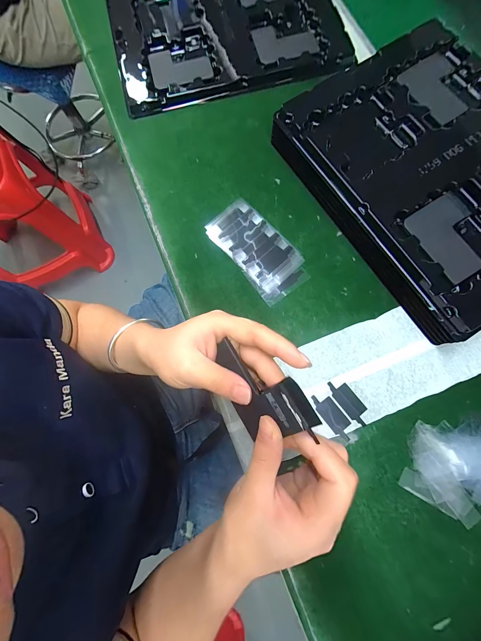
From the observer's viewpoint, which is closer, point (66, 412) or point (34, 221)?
point (66, 412)

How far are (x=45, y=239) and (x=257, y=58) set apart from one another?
1.14 m

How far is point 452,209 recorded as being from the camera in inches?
10.04

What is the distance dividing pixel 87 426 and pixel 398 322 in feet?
1.06

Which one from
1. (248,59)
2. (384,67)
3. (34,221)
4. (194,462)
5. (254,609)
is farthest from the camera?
(254,609)

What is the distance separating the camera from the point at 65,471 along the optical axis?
217 millimetres

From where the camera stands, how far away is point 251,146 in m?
0.33

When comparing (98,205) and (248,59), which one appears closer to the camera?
(248,59)

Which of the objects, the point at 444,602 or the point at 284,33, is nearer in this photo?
the point at 444,602

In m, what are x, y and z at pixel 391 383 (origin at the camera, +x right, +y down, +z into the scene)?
(0.149, 0.062, 0.260)

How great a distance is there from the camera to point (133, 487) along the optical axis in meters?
0.27

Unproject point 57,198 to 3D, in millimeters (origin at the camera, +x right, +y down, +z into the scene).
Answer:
(-856, -573, 1240)

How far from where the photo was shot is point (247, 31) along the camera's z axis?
345mm

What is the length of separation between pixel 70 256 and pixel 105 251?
5.85 inches

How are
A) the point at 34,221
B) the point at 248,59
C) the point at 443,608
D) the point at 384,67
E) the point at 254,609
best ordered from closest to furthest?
the point at 443,608 < the point at 384,67 < the point at 248,59 < the point at 34,221 < the point at 254,609

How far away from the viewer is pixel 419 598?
22.4 centimetres

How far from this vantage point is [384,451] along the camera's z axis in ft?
0.82

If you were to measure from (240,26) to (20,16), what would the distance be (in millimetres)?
741

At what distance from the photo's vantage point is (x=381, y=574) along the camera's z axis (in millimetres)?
228

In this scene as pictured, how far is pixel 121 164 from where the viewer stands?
46.61 inches

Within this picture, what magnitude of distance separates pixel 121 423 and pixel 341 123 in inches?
16.08

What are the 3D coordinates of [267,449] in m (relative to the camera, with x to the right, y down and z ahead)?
(0.017, 0.080, 0.165)

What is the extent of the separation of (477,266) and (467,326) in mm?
62
